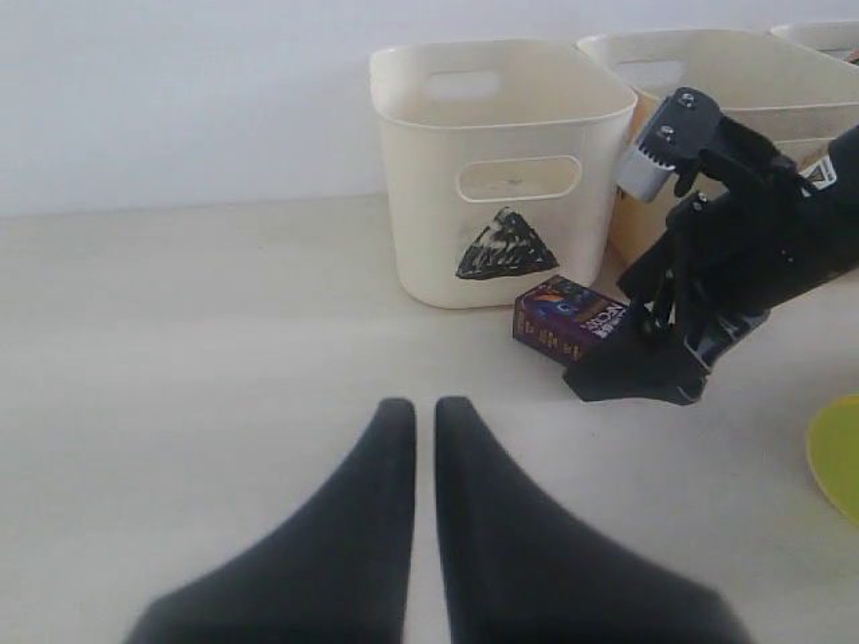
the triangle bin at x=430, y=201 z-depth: 16.9 inches.
